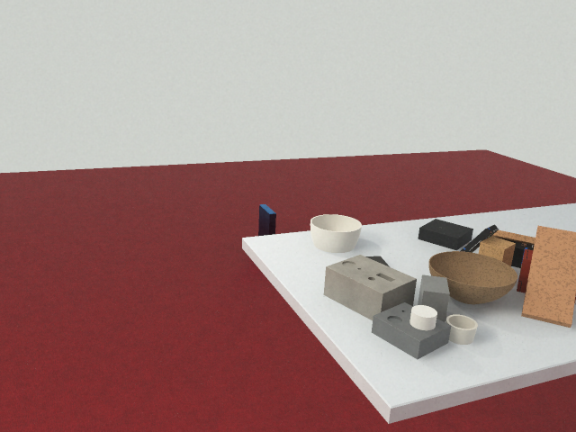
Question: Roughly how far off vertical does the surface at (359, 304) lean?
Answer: 0 deg.

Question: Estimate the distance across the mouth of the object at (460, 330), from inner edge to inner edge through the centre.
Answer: 0.044 meters.

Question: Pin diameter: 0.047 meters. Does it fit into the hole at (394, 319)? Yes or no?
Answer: No.

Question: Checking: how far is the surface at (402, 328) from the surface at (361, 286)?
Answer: 0.120 meters.

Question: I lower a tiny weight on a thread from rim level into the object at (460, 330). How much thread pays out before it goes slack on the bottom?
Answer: 0.023 meters.

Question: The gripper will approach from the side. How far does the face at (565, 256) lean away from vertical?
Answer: 56 deg.

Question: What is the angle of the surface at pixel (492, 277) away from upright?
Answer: 41 deg.

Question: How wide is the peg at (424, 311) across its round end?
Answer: 0.042 meters.

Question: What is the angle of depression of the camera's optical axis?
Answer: 19 deg.

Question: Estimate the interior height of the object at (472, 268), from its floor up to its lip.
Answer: 0.058 meters.

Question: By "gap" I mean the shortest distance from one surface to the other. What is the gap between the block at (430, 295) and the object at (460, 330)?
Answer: 0.010 meters.

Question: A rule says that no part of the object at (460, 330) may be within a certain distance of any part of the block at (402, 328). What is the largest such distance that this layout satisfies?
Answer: 0.006 meters.

